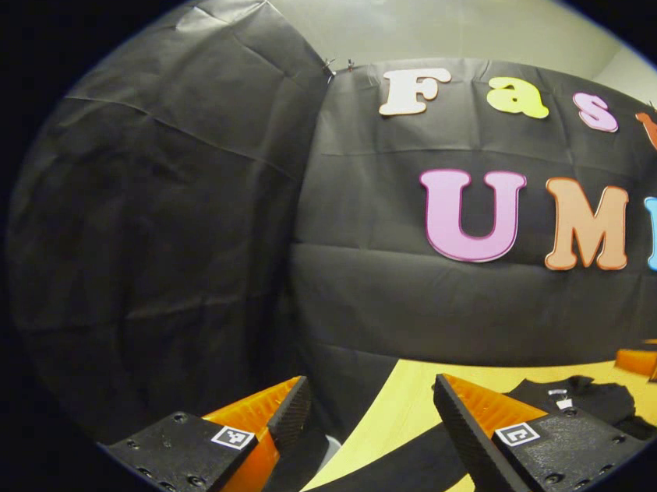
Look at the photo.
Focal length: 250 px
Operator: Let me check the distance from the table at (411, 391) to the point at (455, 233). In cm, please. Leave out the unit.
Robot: 49
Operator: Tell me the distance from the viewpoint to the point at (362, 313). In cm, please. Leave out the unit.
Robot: 72
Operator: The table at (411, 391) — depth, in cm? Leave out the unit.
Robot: 43
